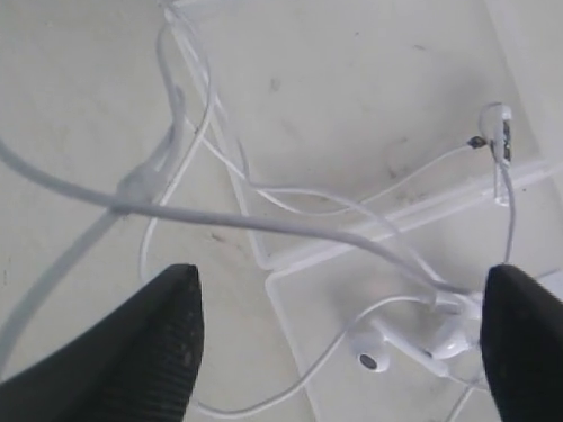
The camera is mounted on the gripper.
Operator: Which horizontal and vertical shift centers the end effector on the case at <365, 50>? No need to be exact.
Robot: I'd say 1 cm to the right and 4 cm up.
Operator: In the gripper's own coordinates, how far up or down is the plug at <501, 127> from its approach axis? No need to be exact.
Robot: The plug at <501, 127> is 1 cm up.
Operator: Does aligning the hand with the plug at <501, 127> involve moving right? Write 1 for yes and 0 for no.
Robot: 1
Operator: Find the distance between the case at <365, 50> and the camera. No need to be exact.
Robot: Roughly 21 cm from the viewpoint.
